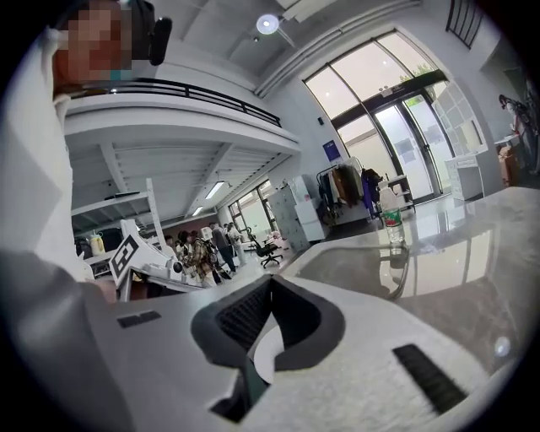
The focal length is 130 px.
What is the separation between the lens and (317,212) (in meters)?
2.83

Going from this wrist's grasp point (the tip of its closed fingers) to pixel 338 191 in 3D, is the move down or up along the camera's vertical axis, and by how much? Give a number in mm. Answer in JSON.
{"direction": "up", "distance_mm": 457}

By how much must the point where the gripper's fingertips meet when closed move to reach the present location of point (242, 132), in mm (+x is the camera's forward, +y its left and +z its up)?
(1795, 483, 1376)

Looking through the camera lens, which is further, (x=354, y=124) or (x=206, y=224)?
(x=206, y=224)

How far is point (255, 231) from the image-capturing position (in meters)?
5.25

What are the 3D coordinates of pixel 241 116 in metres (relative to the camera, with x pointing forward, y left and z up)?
(1.854, 0.515, 1.611)

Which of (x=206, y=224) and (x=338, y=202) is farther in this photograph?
(x=206, y=224)

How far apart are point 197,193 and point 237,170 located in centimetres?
142.1

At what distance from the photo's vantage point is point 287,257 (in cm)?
332.8

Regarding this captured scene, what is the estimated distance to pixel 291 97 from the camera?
9.898ft

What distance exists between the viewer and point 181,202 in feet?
13.17

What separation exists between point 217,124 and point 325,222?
277.8 centimetres

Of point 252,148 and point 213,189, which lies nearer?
point 252,148

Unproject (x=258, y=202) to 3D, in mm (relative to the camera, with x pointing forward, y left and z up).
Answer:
(4980, 523, 319)

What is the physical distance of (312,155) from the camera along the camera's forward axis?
3.06 m

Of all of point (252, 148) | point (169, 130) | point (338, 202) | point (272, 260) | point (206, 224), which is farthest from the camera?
point (206, 224)

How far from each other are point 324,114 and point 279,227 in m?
3.36

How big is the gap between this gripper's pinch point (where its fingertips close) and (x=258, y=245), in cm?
327.8

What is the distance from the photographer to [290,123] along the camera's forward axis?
3.25 m

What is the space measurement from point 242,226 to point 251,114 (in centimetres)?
398.3

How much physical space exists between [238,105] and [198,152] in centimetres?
137.9

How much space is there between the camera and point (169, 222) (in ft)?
14.38

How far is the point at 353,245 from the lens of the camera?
0.50 m

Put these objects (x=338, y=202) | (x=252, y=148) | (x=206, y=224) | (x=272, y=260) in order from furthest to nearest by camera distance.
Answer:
1. (x=206, y=224)
2. (x=272, y=260)
3. (x=252, y=148)
4. (x=338, y=202)

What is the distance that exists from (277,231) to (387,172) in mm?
3813

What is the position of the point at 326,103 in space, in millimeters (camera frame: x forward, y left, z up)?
(2676, -1471, 2921)

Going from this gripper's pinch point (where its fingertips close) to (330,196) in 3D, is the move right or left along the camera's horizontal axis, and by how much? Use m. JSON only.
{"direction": "right", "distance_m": 1.282}
